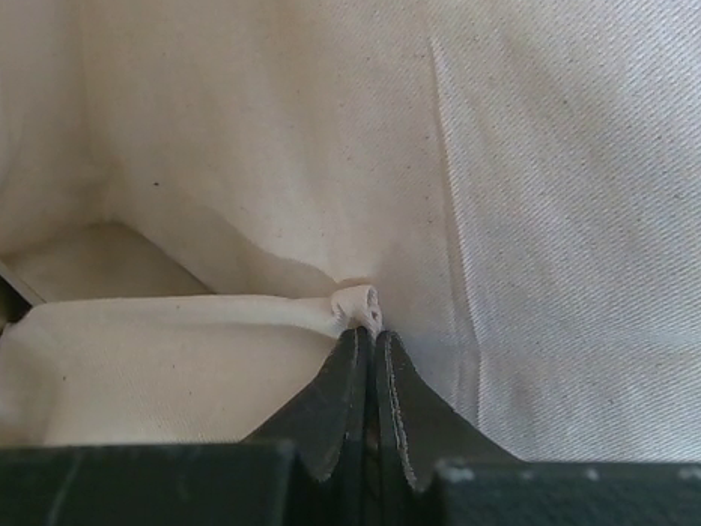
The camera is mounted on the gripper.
> Pixel <608, 173> and pixel <191, 60>: how much farther off is the second one? [mm] Tell me briefly.
Roughly 51 mm farther from the camera.
> Can you tell how far pixel <248, 365> is from the camera? [mm] Answer in a sentence.
It's 148 mm away.
> In this picture, how far from the camera is pixel <396, 209>? [mm] Tell me briefly.
134 mm or so.
> Is pixel <280, 133> set back farther from the camera than pixel <596, 96>? Return a boolean.
true
